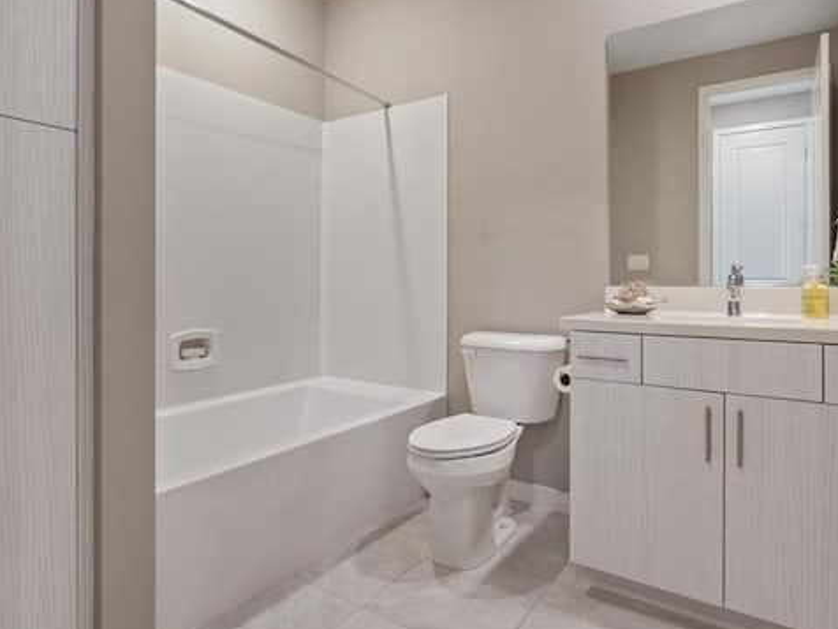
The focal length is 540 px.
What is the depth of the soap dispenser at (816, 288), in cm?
176.5
